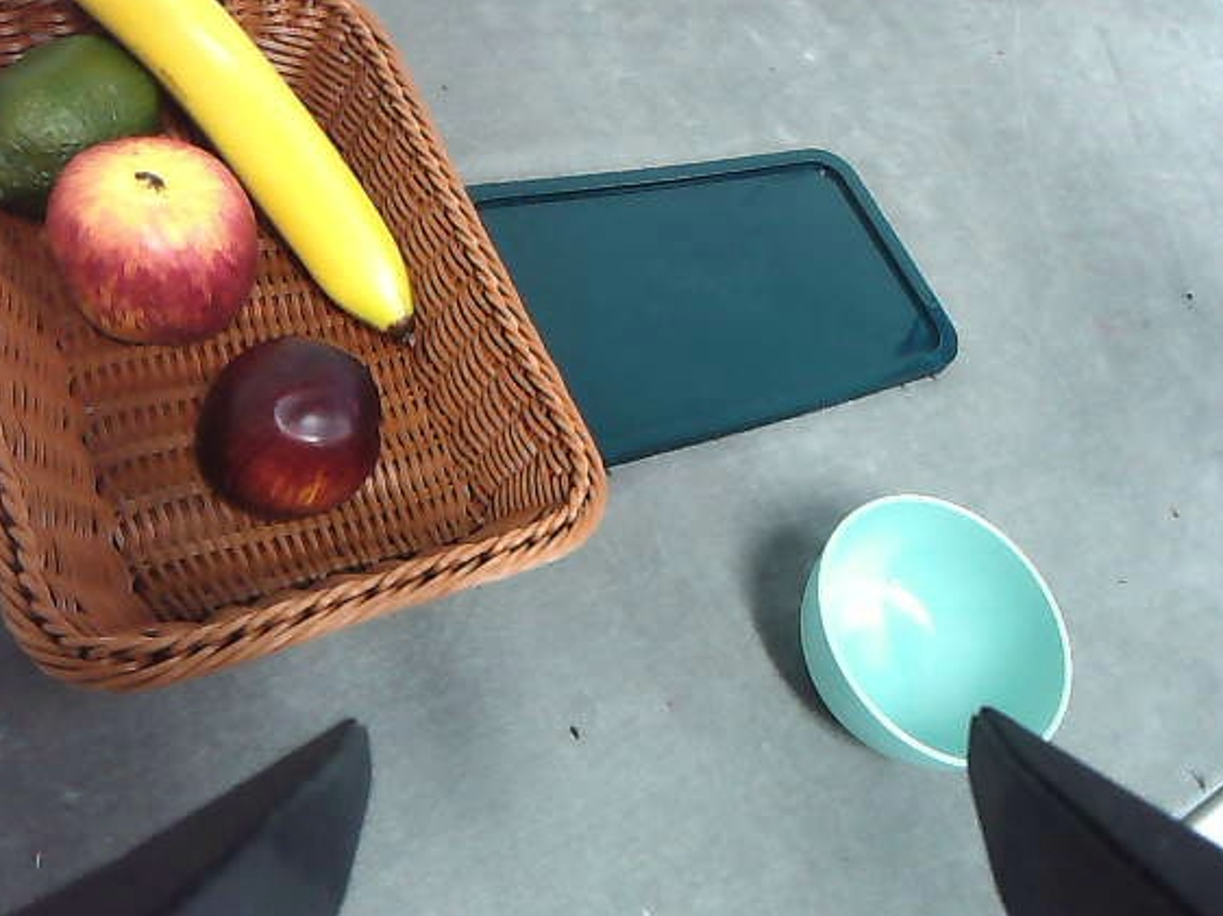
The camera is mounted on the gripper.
Query: Compared with the right side of the image, does the left side show more or less of the bowl at (939,627)?
(A) less
(B) more
Result: (A) less
Query: Pushed sideways the long way to the frame's border, which border does the bowl at (939,627) hit, left or right?
(A) right
(B) left
Result: (B) left
Query: Turning the picture 90 degrees clockwise into portrait, which half would hold the banana, the top or bottom?
(A) top
(B) bottom
Result: (A) top
